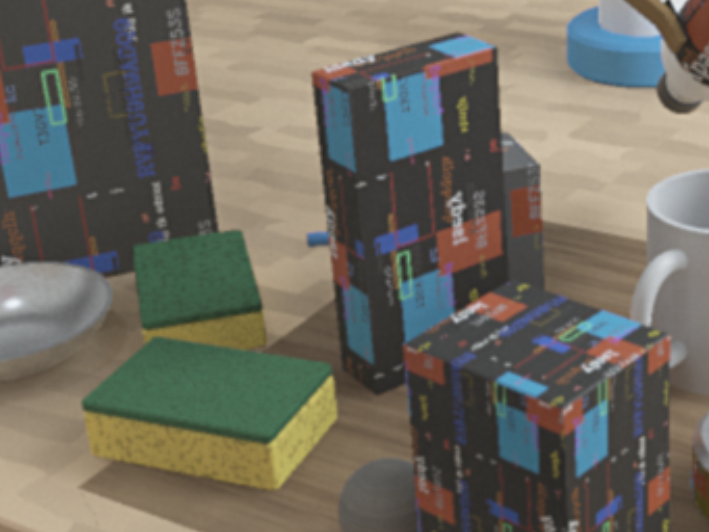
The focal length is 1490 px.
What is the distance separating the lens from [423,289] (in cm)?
76.1

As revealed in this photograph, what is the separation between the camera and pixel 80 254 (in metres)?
0.911

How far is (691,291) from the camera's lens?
72.0cm

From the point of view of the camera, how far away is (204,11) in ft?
4.649

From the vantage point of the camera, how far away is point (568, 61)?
3.888 ft

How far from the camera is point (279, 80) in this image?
122.5 centimetres

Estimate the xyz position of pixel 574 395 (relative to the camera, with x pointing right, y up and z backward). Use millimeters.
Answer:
(78, -46, -523)

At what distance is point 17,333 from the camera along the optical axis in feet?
2.824

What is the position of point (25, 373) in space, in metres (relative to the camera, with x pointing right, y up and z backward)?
(-0.172, -0.056, -0.802)

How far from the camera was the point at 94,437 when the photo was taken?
29.03 inches

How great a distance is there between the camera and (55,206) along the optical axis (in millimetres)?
893
